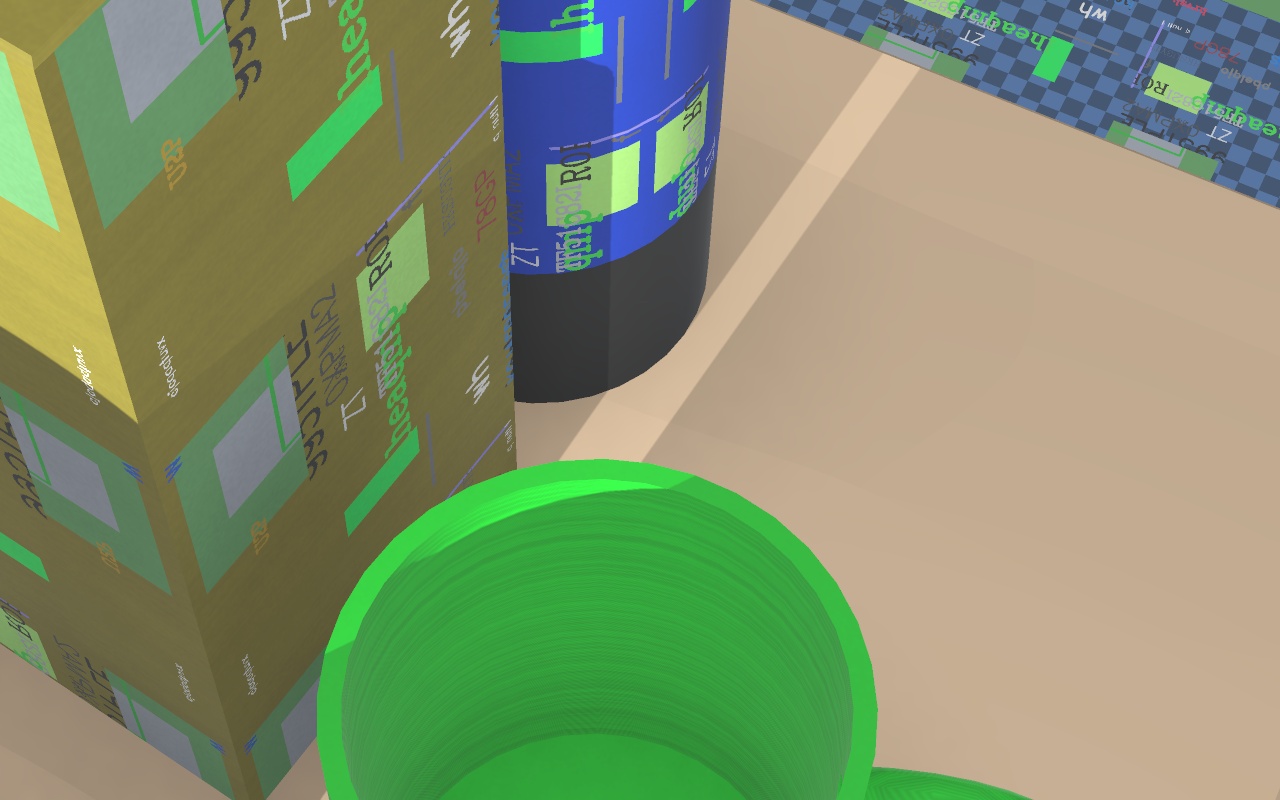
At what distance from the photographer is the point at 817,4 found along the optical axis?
1.68m

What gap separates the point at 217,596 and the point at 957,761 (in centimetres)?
12.9

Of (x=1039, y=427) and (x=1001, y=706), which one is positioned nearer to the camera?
(x=1001, y=706)

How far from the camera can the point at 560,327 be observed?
1.345 ft

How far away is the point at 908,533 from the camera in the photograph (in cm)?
41.9

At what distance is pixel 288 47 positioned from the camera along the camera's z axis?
271 millimetres

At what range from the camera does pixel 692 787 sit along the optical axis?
39.1 cm

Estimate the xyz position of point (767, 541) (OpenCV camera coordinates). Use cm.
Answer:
(1.6, 1.8, 32.0)

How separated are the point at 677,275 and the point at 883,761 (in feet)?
0.28

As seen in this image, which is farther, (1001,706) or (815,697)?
(1001,706)

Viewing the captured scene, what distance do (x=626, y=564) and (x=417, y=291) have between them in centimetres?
4.7

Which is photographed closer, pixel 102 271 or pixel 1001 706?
pixel 102 271

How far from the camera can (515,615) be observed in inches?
13.90

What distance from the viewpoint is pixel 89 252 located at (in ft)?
0.84

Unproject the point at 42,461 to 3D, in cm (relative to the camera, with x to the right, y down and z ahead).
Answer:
(-7.6, 0.8, 31.8)

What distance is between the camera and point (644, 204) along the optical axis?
38.9cm

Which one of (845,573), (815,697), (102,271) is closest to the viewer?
(102,271)

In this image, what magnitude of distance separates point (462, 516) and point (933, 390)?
5.33 inches

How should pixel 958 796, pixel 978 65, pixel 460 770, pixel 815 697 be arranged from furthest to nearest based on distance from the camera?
pixel 978 65 > pixel 460 770 > pixel 815 697 > pixel 958 796

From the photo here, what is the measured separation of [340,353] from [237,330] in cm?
3.2

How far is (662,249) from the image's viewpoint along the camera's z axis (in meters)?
0.41

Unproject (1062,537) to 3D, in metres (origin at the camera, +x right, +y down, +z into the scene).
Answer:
(0.071, 0.023, 0.419)

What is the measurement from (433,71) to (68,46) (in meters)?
0.08
